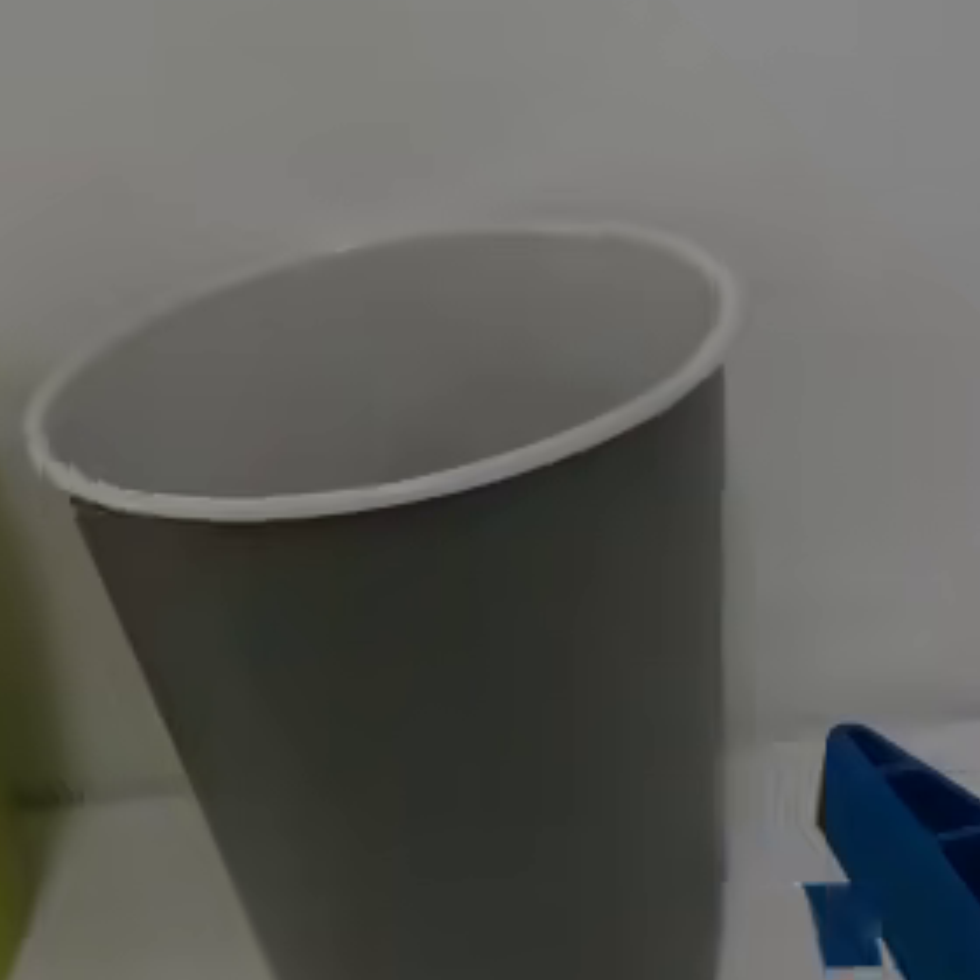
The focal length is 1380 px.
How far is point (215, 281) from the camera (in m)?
0.487
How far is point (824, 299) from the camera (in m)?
0.489
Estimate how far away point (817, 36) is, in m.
0.453
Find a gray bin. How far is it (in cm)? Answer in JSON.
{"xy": [435, 614], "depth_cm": 33.1}
